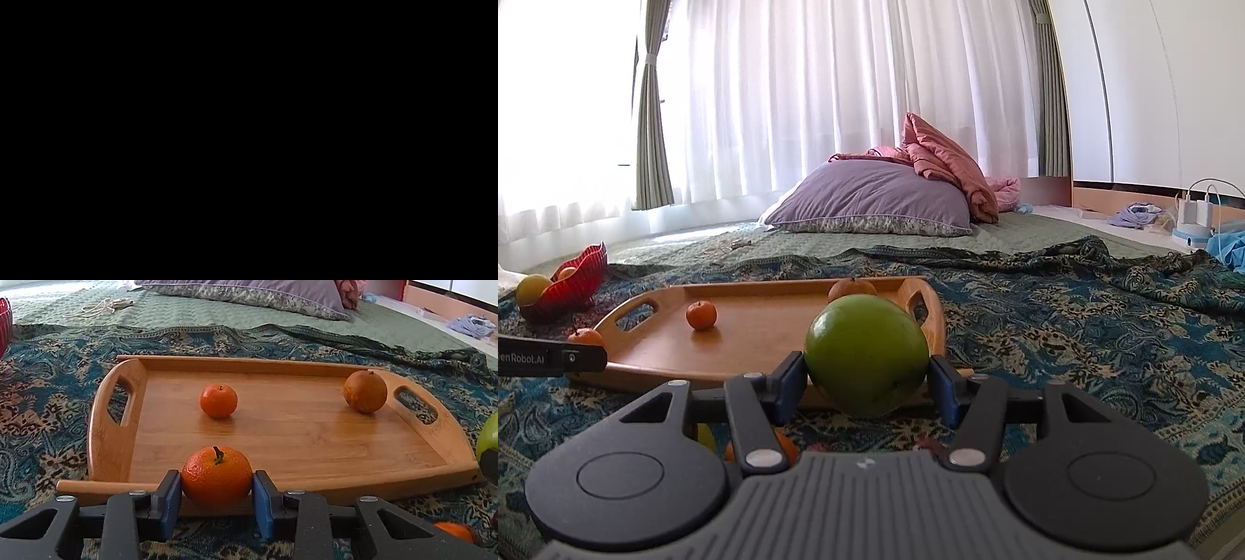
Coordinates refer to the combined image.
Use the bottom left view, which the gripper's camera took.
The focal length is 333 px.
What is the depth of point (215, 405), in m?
0.310
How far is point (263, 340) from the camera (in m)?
0.609
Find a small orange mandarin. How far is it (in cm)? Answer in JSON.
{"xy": [217, 476], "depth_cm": 13.9}
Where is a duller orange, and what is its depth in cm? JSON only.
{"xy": [365, 391], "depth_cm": 33.7}
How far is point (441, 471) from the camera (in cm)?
22.5
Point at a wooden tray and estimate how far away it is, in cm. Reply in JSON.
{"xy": [309, 437], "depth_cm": 30.2}
